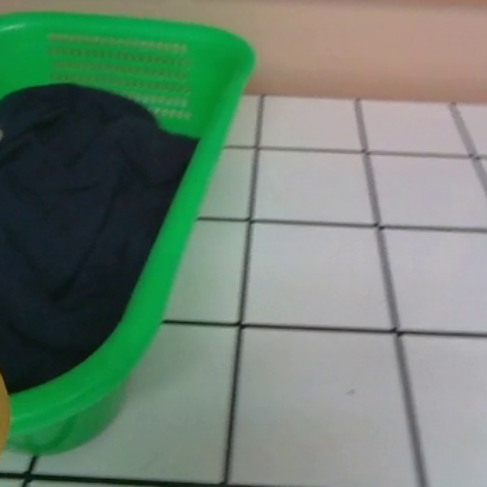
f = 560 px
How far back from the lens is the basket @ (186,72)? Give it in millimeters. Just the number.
484

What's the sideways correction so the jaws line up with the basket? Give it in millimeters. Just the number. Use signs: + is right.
-77

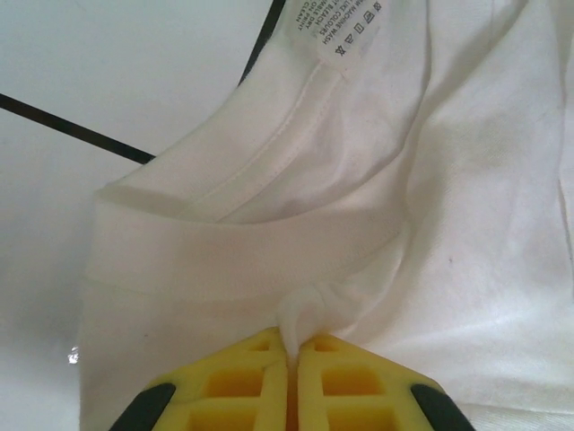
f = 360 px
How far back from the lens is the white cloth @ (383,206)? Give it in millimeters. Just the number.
124

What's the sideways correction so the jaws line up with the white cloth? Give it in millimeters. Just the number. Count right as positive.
33

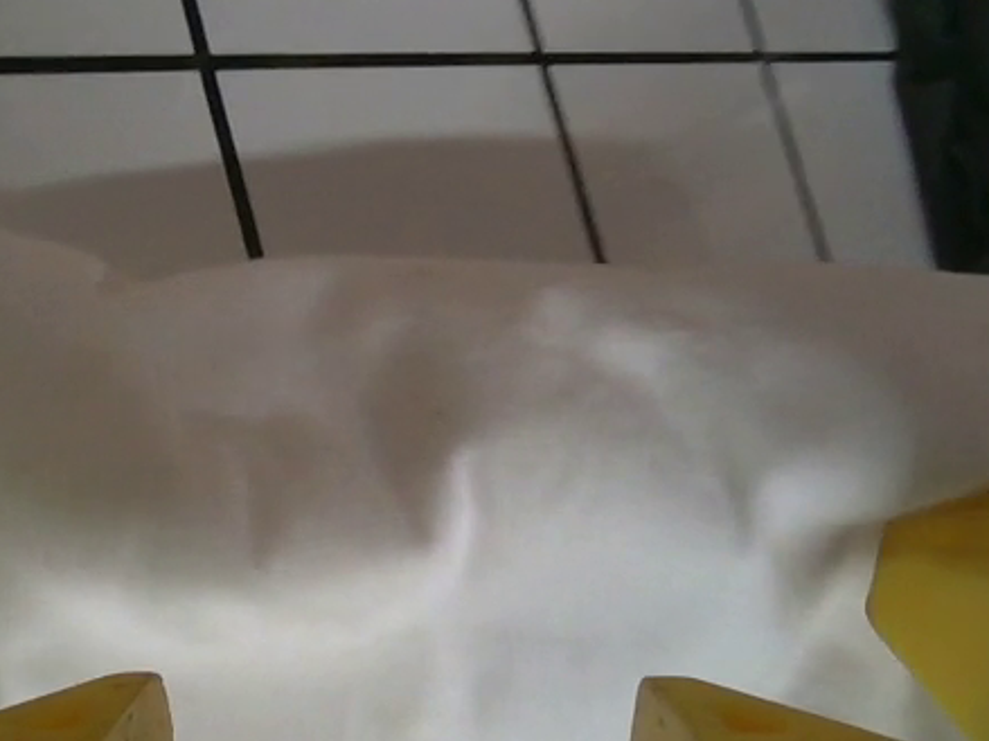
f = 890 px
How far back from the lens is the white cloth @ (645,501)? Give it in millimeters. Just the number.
157

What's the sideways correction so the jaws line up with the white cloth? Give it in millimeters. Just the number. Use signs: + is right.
44

